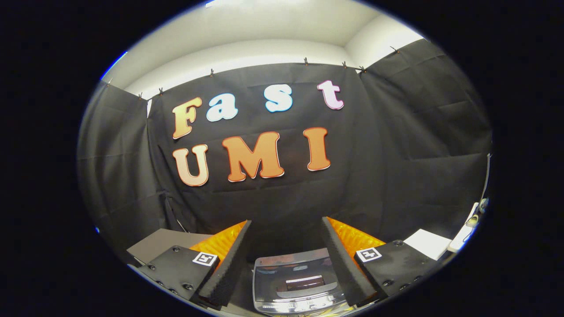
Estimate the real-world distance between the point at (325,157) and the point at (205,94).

About 1.051 m.

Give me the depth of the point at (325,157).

About 0.934 m.

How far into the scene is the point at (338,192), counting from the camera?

About 0.935 m.

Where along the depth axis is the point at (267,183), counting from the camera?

About 0.888 m.

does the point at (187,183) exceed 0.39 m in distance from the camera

Yes.

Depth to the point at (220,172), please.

About 0.854 m.

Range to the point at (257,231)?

About 0.874 m.

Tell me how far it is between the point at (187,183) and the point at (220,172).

About 0.305 m.

